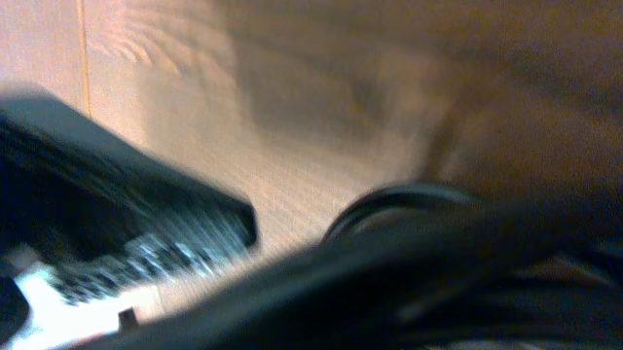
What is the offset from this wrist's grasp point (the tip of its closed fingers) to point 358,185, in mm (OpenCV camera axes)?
(16, -31, 6)

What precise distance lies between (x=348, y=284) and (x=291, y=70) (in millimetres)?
82

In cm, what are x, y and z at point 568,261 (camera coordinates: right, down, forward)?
(5.2, 1.8, 6.3)

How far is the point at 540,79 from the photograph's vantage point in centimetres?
6.1

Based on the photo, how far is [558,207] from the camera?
62 mm

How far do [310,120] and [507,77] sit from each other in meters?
0.065

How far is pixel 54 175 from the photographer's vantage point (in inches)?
3.18

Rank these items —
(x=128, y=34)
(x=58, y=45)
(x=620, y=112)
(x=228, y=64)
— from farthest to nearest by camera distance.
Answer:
(x=58, y=45), (x=128, y=34), (x=228, y=64), (x=620, y=112)

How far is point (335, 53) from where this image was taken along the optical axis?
10.3 centimetres

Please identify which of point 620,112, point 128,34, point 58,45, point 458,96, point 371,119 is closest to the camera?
point 620,112

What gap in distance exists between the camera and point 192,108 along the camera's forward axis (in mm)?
209

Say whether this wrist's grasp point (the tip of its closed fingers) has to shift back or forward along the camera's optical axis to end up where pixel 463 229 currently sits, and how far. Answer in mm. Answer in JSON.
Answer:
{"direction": "back", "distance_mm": 20}

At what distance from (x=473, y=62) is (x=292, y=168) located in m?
0.076

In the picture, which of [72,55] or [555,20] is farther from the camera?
[72,55]

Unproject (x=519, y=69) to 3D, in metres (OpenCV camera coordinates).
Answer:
(0.043, -0.021, 0.064)

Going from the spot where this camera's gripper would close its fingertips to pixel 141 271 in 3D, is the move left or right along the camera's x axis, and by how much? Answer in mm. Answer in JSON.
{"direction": "left", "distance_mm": 46}

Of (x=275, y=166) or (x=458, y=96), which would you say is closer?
(x=458, y=96)

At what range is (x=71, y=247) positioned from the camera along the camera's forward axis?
0.303ft

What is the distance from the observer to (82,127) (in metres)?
0.086

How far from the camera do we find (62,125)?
0.084 metres

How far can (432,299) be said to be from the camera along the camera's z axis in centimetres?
7.7

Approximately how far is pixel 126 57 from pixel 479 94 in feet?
1.263

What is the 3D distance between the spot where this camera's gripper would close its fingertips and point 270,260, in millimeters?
58

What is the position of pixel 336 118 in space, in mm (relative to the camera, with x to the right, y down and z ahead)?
(9, -19, 106)

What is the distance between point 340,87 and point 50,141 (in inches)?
3.21

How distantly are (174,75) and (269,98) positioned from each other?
0.130 m

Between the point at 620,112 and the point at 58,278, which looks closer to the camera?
the point at 620,112
